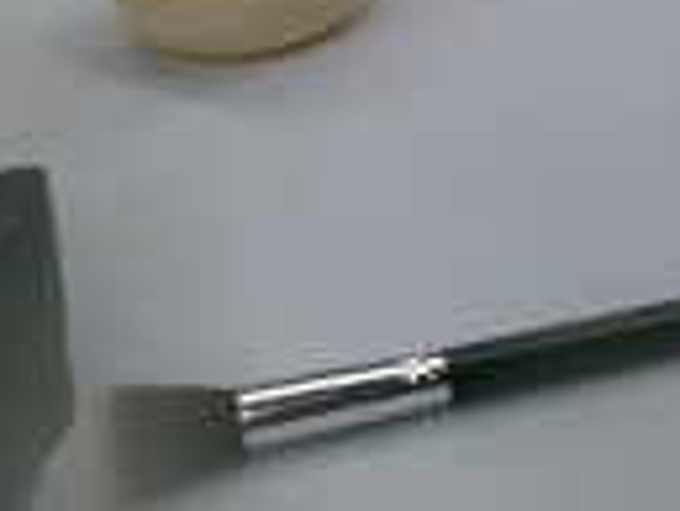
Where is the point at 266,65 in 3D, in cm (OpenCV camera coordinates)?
(-2.6, -7.1, 42.8)

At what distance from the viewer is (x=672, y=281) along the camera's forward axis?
11.05 inches

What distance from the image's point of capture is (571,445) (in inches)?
9.54

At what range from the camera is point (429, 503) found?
0.778 ft

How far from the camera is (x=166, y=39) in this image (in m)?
0.436

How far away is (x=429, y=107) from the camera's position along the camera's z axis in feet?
1.242

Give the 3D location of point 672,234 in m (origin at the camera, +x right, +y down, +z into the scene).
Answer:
(0.088, -0.005, 0.298)

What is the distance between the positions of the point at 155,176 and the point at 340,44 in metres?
0.101

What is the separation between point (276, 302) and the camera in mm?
302

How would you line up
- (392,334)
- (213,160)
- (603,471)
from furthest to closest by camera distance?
(213,160)
(392,334)
(603,471)

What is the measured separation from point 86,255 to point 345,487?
0.413ft

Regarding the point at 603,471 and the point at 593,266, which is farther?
the point at 593,266

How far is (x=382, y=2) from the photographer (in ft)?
1.510

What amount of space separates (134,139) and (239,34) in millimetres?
60

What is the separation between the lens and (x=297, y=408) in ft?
0.841

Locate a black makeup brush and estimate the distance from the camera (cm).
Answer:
(440, 371), 25.6 cm

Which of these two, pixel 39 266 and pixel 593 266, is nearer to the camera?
pixel 39 266

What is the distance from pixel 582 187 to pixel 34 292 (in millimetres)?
253
